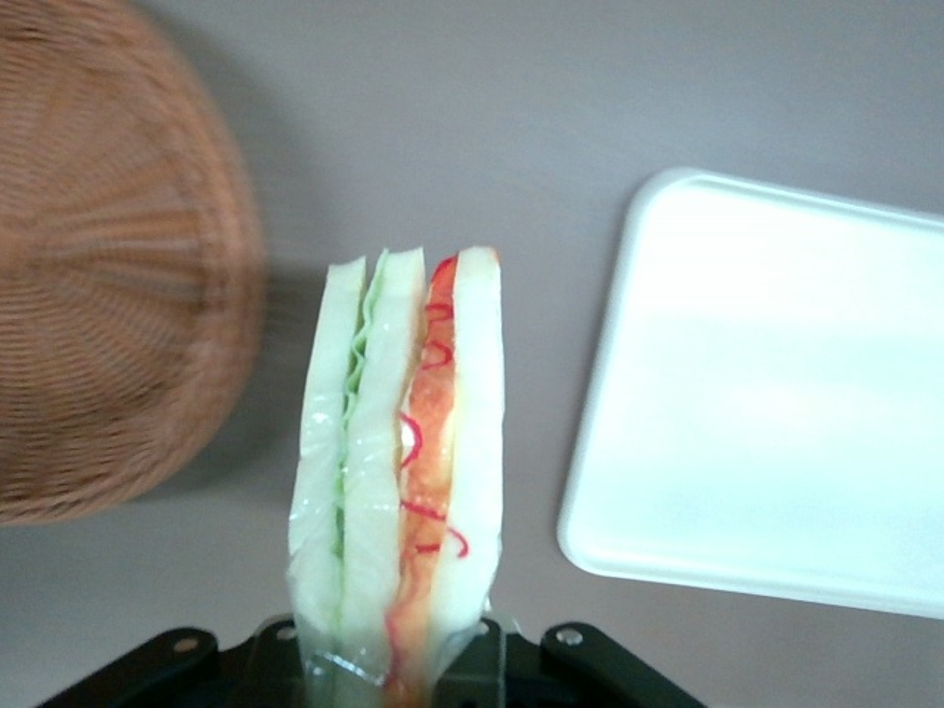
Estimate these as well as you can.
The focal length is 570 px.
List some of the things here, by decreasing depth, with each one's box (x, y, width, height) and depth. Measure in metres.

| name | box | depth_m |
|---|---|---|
| white plastic tray | [559, 170, 385, 448] | 0.369 |
| brown wicker basket | [0, 0, 264, 524] | 0.320 |

